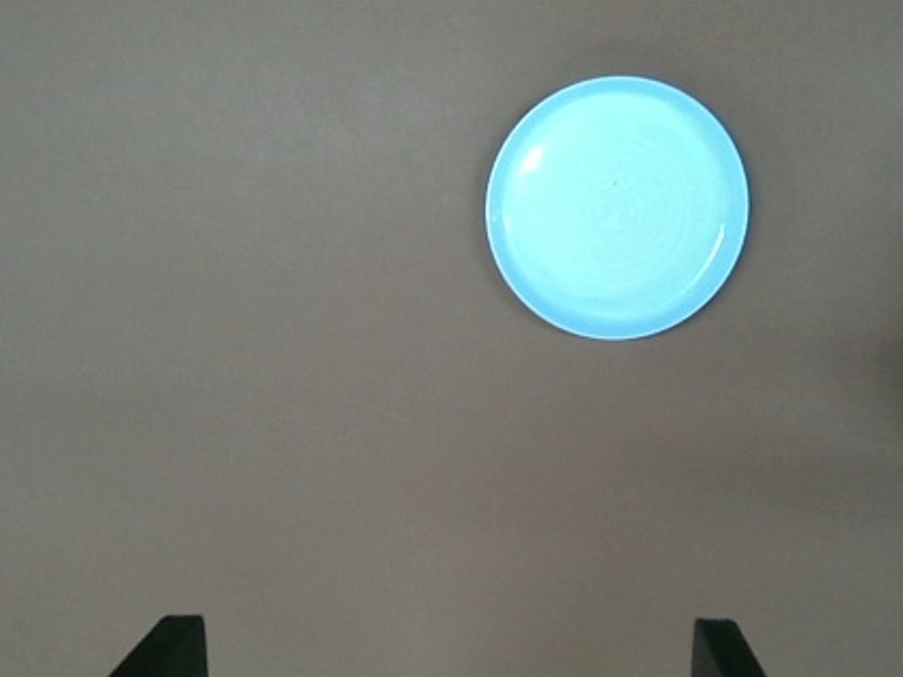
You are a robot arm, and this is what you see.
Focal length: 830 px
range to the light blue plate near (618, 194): 598 mm
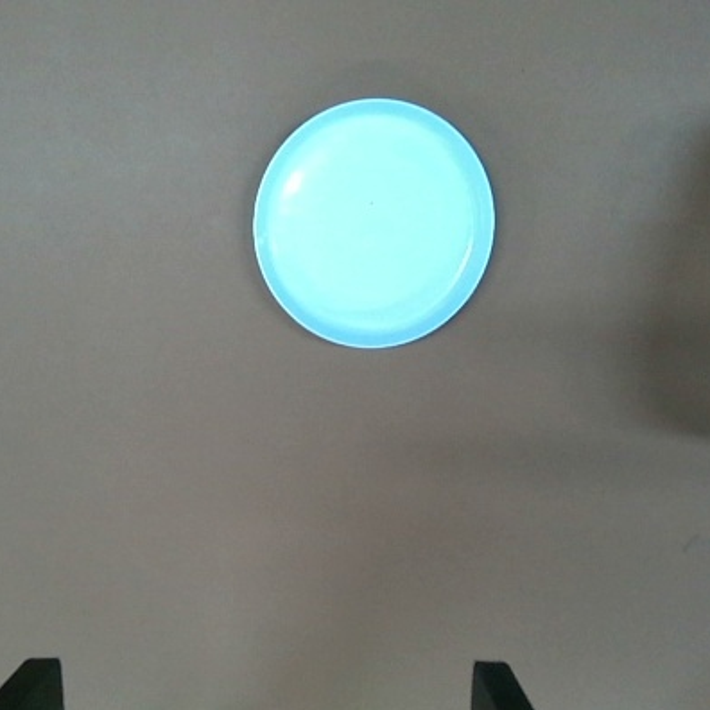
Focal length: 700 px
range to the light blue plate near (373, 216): 545 mm
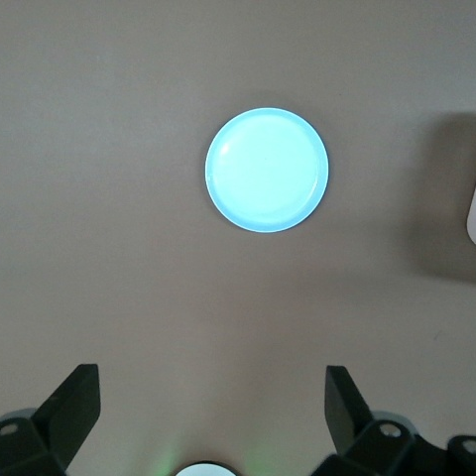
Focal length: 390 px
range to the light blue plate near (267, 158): 588 mm
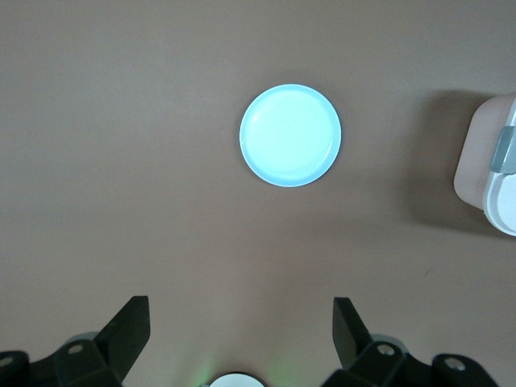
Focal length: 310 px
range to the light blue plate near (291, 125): 581 mm
